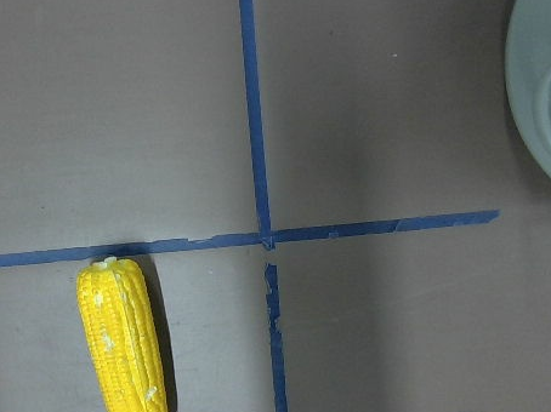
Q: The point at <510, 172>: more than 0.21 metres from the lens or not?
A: Yes
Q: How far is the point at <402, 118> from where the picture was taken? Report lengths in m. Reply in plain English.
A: Approximately 0.446 metres.
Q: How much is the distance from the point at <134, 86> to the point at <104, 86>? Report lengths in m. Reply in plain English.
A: My estimate is 0.022 metres.
